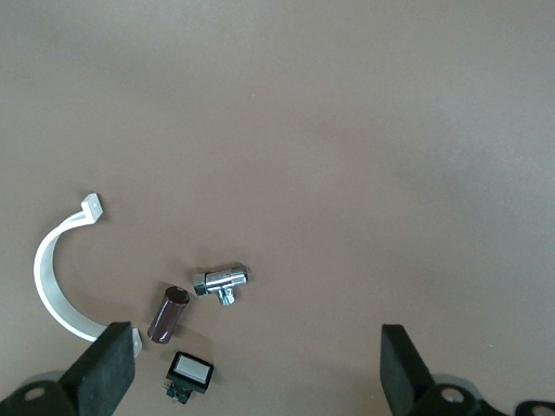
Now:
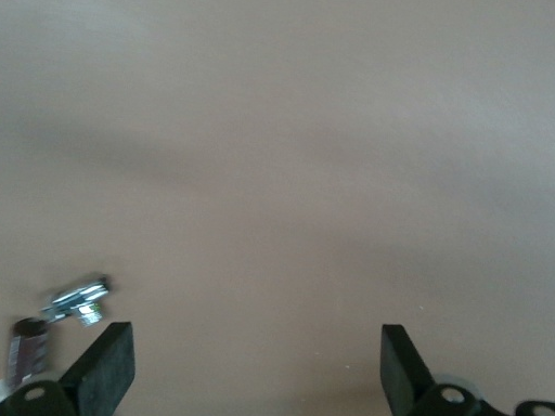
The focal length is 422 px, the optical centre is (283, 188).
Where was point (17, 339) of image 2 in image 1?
[166, 303]
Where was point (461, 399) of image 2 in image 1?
on the gripper
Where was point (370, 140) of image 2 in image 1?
[491, 208]
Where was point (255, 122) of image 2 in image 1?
[403, 175]
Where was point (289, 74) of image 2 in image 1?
[443, 143]
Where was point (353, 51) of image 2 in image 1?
[500, 136]
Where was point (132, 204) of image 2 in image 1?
[285, 217]
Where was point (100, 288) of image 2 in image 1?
[241, 277]
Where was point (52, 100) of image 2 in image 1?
[246, 123]
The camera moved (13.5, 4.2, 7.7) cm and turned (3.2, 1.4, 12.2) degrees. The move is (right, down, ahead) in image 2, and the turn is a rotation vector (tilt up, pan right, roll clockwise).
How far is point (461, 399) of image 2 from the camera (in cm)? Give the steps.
Same point in image 1: it moves with the camera, so can't triangulate
Estimated depth ≈ 10.1 cm
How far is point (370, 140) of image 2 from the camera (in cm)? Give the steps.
Same point in image 1: (491, 208)
Lens distortion: small
With the camera's turn undone = (491, 208) rotated by (-3.2, -1.4, -12.2) degrees = (481, 188)
Disparity in x = 481 - 370 = 111 px
Pixels from centre = 481 - 283 = 198 px
Depth = (focal length · move right - pixels from centre · move ahead) / disparity = (422 · 13.5 - 198 · 7.7) / 111 = (5697 - 1524.6) / 111 = 4172.4 / 111 = 37.6 cm
